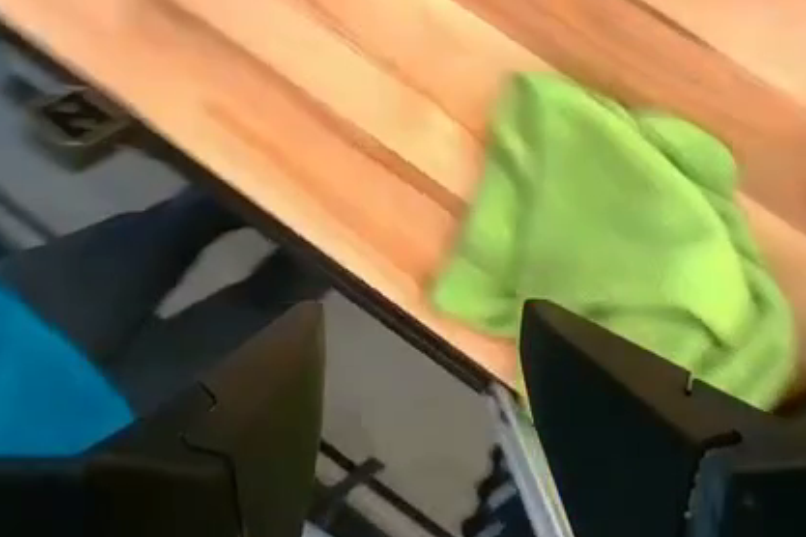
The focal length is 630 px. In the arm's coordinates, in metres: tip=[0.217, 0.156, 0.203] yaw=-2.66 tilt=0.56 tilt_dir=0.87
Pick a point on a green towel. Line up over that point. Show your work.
Green towel: at (604, 230)
Spot straight below the gripper: (650, 31)
Gap right in the picture ≈ 0.004 m
Gap up in the picture ≈ -0.080 m
Picture right, in the arm's axes = (cos(yaw), sin(yaw)) = (cos(-2.66), sin(-2.66)) = (-0.886, -0.463)
Picture up, in the arm's axes = (-sin(yaw), cos(yaw)) = (0.463, -0.886)
Move = gap right · picture right + gap up · picture up = 0.004 · (-0.886, -0.463) + (-0.080) · (0.463, -0.886) = (-0.041, 0.069) m
New position = tip + move = (0.217, 0.156) + (-0.041, 0.069) = (0.176, 0.225) m
Distance to move = √((-0.041)² + 0.069²) = 0.080 m
Lined up before moving (within 0.02 m)? 0.080 ≥ 0.02, so no
